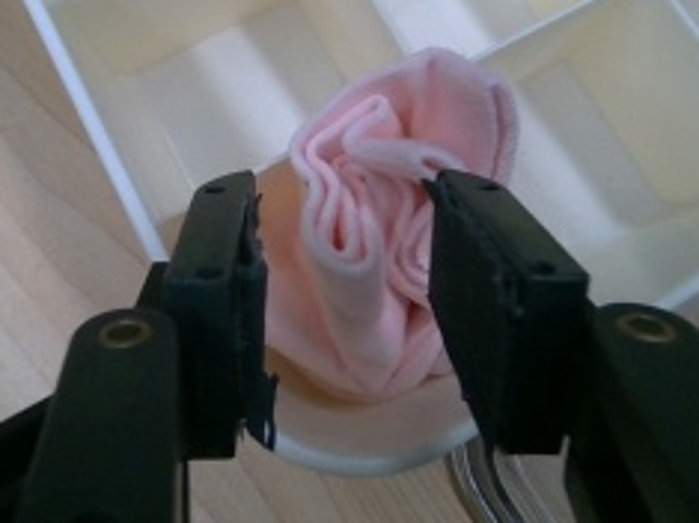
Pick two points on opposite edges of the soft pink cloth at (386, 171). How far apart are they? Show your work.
True span ≈ 7.2 cm
Endpoints: (324, 384), (422, 51)
Span in pixels = √((422 − 324)² + (384 − 51)²) = 347 px
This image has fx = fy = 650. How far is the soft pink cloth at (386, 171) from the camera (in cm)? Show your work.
Distance = focal length × true span ÷ span in pixels = 650 × 7.2 ÷ 347 = 13.5 cm
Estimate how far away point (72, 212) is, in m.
0.185
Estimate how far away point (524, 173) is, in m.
0.188
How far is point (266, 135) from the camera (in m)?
0.190
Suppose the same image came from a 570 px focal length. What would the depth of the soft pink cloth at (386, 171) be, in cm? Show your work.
Distance = focal length × true span ÷ span in pixels = 570 × 7.2 ÷ 347 = 11.8 cm
